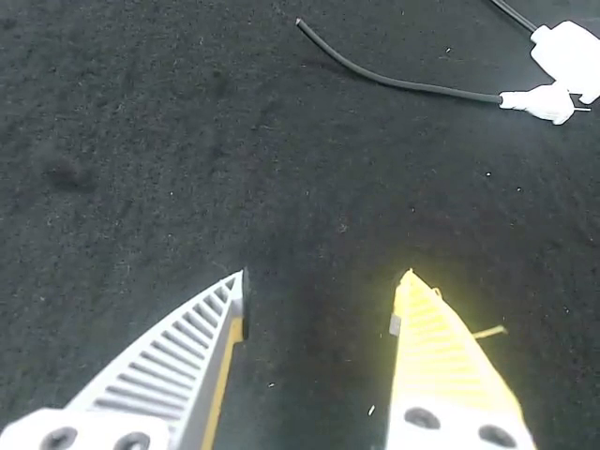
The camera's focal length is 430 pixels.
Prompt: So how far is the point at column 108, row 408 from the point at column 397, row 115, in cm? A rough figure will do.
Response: 21 centimeters

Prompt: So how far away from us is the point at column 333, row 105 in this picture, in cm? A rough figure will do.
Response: 23 centimeters

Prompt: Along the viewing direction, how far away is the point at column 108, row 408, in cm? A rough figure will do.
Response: 8 centimeters

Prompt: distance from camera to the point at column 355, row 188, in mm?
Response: 211 millimeters

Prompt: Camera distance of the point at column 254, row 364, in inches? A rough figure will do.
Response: 7 inches

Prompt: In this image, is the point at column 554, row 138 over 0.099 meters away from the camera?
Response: yes

